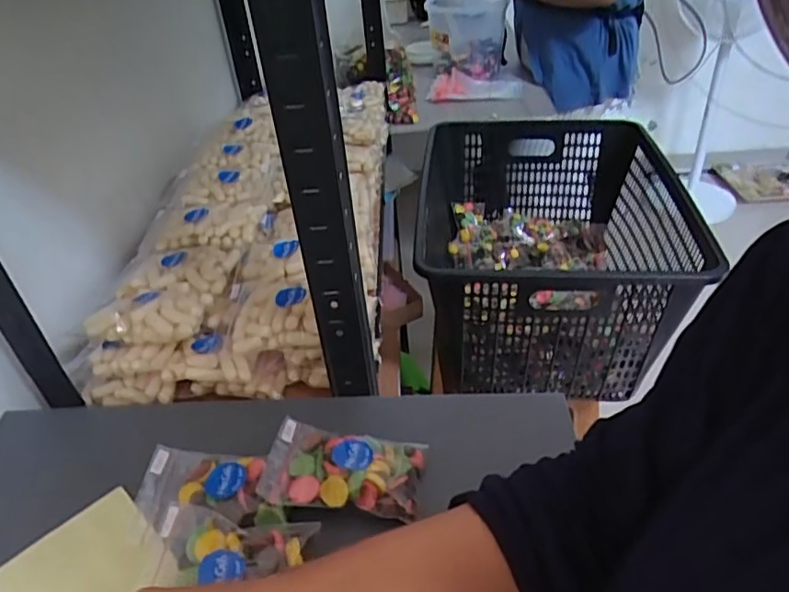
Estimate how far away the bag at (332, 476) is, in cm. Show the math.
Opposite edges: (266, 458), (417, 484)
Real size ≈ 11.2 cm
Size in the image = √((417 - 266)² + (484 - 458)²) = 153 px
Focal length ≈ 590 px
Depth = focal length × real size / size in the image = 590 × 11.2 / 153 = 43.2 cm
